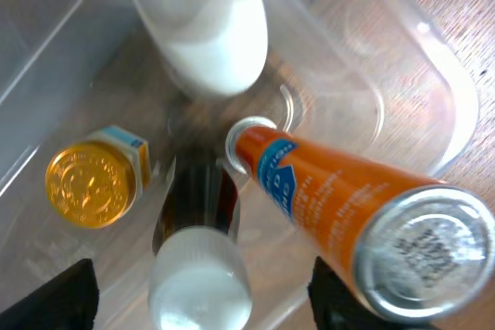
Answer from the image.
**Ignoring left-right and up-down, how far ahead of the fingers along the gripper's axis is the container located at (40, 72)? Say it as you would aloud.**
Eleven centimetres

**Is the separation between the printed label located at (276, 177) and the tool tip below 5 centimetres? (Y/N)**
Y

**how to center the jaws on the container located at (40, 72)? left or right, up or down, how much
Say it as you would aloud.**
Ten centimetres left, then four centimetres up

